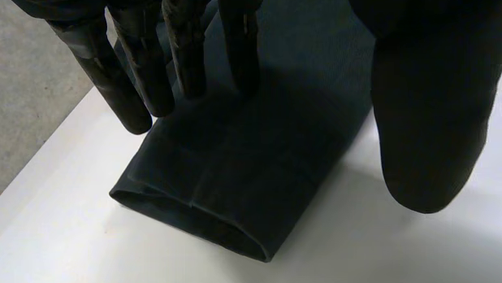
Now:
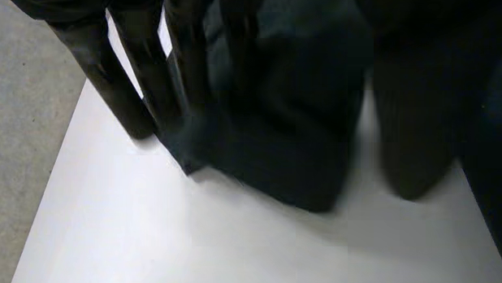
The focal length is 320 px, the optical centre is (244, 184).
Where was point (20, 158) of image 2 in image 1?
[19, 119]
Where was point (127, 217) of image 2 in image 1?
[98, 189]
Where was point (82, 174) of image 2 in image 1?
[72, 146]
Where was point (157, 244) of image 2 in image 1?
[117, 218]
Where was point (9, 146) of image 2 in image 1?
[13, 104]
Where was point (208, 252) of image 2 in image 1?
[165, 232]
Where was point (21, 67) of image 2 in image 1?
[53, 36]
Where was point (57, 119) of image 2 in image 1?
[69, 93]
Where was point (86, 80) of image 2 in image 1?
hidden
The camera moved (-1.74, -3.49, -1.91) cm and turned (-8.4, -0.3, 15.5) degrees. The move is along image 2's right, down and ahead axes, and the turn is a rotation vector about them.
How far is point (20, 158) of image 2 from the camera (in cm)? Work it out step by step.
Match in image 1: (19, 119)
Lens distortion: small
Corrected for the turn = (19, 119) rotated by (8.4, 0.3, -15.5) degrees = (0, 134)
Shift in y = 134 − 158 = -24 px
Pixels from centre = 134 − 184 = -50 px
Depth = (focal length × move down − pixels from centre × move ahead) / shift = (320 × (-3.49) − (-50) × (-1.91)) / (-24) = (-1116.8 − 95.5) / (-24) = -1212.3 / (-24) = 50.5 cm
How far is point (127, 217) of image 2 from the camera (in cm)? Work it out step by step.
Match in image 1: (98, 189)
Lens distortion: small
Corrected for the turn = (98, 189) rotated by (8.4, 0.3, -15.5) degrees = (100, 181)
Shift in y = 181 − 217 = -36 px
Pixels from centre = 181 − 184 = -3 px
Depth = (focal length × move down − pixels from centre × move ahead) / shift = (320 × (-3.49) − (-3) × (-1.91)) / (-36) = (-1116.8 − 5.73) / (-36) = -1122.53 / (-36) = 31.2 cm
